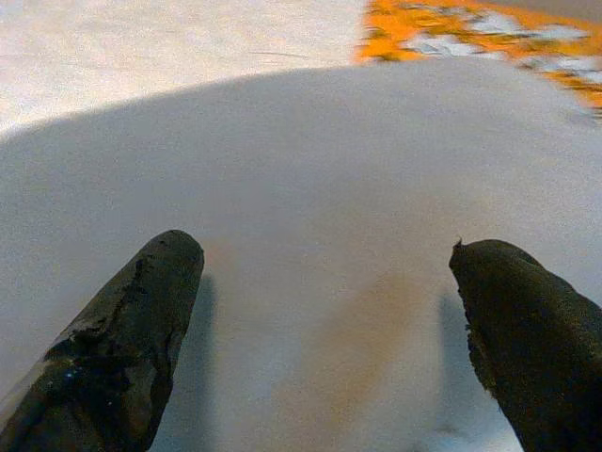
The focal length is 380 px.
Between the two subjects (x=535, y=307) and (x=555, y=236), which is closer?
(x=535, y=307)

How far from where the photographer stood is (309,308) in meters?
0.110

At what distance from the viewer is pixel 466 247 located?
0.320 ft

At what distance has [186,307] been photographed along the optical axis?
87 millimetres

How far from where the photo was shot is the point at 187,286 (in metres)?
0.089

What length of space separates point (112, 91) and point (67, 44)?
0.541 feet

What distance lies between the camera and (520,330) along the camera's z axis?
7.4cm

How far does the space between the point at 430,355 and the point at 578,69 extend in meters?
0.847

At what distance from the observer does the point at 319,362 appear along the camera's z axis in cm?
10.4

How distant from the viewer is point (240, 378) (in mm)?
98

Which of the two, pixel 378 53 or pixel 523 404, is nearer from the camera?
pixel 523 404

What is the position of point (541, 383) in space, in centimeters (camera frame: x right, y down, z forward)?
(4.3, 2.9, 6.7)

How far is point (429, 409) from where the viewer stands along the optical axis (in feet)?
0.312

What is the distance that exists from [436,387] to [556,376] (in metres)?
0.038

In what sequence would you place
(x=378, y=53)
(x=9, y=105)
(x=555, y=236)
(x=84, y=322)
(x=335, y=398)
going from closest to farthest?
1. (x=84, y=322)
2. (x=335, y=398)
3. (x=555, y=236)
4. (x=9, y=105)
5. (x=378, y=53)

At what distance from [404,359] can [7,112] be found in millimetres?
461

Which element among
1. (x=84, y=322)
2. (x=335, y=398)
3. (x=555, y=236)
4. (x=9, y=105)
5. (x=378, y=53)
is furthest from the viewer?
(x=378, y=53)

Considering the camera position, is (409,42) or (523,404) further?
(409,42)

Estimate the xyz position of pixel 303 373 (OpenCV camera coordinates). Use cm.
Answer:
(0.0, 4.1, 10.2)

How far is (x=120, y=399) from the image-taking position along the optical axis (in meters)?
0.062

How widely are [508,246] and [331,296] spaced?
49mm

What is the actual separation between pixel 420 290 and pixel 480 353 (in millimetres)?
28

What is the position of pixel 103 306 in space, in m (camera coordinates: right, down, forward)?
(-0.034, 0.015, 0.066)
